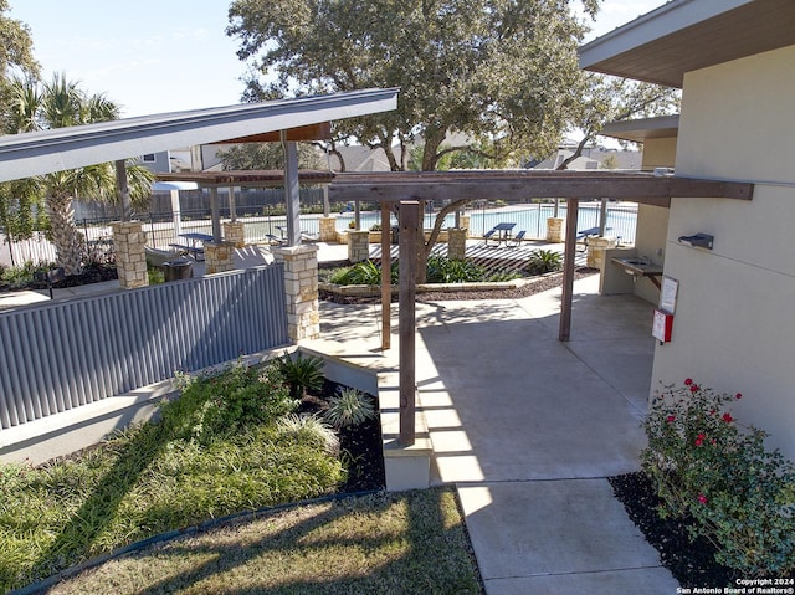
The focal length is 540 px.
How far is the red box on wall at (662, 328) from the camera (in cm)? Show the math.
Edge pixels: (663, 311), (660, 342)
True span ≈ 34.8 cm
Apparent span = √((663 - 660)² + (342 - 311)²) = 31 px
Depth = focal length · true span / apparent span = 540 · 34.8 / 31 = 606.2 cm
